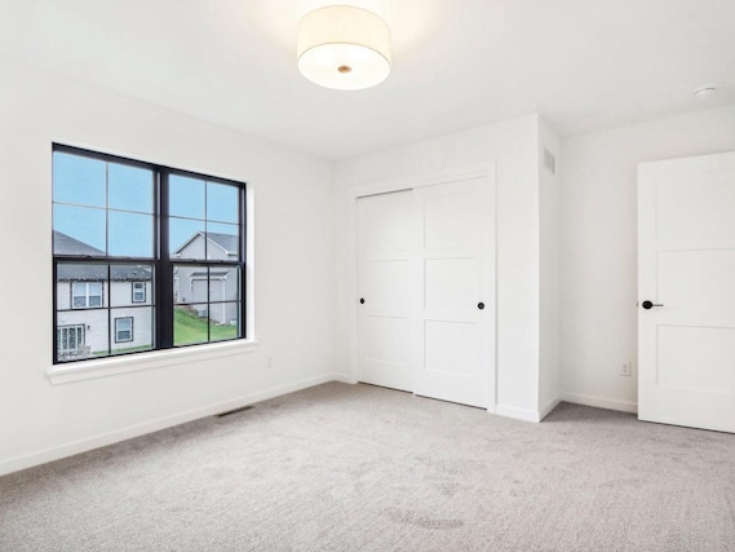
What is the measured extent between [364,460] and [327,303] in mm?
2424

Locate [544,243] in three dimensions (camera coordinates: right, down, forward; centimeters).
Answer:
(155, -28, 371)

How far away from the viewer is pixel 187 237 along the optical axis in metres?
3.81

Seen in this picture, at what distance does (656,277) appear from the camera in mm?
3515

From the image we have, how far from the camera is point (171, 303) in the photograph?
3.65m

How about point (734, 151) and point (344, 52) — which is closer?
point (344, 52)

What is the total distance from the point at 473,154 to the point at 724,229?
81.3 inches

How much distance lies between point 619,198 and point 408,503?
3.27 meters

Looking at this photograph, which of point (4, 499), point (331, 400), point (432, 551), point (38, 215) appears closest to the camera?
point (432, 551)

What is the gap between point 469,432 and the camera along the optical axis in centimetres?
332

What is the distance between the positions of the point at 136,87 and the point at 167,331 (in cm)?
190

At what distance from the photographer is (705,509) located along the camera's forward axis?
217 centimetres

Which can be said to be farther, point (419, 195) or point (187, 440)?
point (419, 195)

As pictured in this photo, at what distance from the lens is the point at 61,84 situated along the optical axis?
9.74ft

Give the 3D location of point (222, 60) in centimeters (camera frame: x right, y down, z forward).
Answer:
(-92, -138, 275)

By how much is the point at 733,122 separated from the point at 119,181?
4902 millimetres

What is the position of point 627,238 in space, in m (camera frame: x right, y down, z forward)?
(2.38, -0.34, 3.85)

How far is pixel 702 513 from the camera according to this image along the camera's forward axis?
2.14 metres

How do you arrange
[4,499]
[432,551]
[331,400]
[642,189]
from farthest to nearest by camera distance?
[331,400]
[642,189]
[4,499]
[432,551]

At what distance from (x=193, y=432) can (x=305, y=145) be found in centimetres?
290

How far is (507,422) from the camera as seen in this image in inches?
140

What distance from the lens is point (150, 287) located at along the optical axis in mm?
3554

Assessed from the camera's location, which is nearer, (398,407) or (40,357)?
(40,357)
